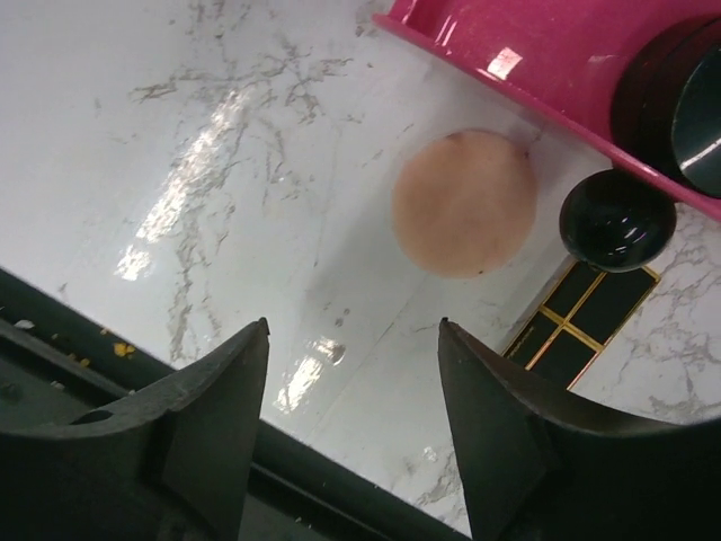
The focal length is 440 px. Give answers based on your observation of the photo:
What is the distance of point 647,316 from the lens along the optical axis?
0.662 feet

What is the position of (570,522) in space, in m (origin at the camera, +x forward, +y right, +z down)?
(0.065, 0.032, 0.037)

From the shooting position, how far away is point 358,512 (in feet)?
0.73

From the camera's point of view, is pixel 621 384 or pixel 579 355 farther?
pixel 621 384

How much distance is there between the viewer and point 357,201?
183 mm

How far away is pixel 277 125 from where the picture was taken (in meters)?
0.17

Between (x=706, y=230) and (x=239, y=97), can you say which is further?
(x=706, y=230)

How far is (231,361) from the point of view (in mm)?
109

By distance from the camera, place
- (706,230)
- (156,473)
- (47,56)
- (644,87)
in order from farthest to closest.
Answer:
1. (706,230)
2. (47,56)
3. (644,87)
4. (156,473)

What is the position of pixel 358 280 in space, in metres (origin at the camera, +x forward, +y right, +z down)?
(0.191, 0.000, 0.004)

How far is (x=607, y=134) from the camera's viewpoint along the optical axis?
13.6 centimetres

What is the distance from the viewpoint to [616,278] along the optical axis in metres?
0.17

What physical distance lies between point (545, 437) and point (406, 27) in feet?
0.29

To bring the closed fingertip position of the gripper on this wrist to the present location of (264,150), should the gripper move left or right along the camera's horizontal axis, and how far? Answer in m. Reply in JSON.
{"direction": "left", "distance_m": 0.036}

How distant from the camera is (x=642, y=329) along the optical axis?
8.01 inches

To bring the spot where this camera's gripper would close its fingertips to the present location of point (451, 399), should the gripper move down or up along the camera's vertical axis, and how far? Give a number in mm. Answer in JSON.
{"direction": "down", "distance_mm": 19}

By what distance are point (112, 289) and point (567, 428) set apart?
0.605 feet

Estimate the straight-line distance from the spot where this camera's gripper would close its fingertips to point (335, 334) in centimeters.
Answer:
4.9

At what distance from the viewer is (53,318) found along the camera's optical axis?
0.20 meters

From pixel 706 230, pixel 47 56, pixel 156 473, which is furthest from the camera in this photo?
pixel 706 230

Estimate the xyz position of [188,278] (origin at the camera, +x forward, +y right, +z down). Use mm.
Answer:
(188, -72, 3)

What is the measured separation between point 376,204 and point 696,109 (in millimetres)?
109

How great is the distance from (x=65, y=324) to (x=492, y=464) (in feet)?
0.64

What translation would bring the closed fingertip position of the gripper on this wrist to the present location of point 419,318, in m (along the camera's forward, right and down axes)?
(0.048, 0.029, 0.000)

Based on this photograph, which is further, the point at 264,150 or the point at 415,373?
the point at 415,373

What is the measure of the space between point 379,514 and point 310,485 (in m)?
0.04

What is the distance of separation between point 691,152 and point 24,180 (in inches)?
8.95
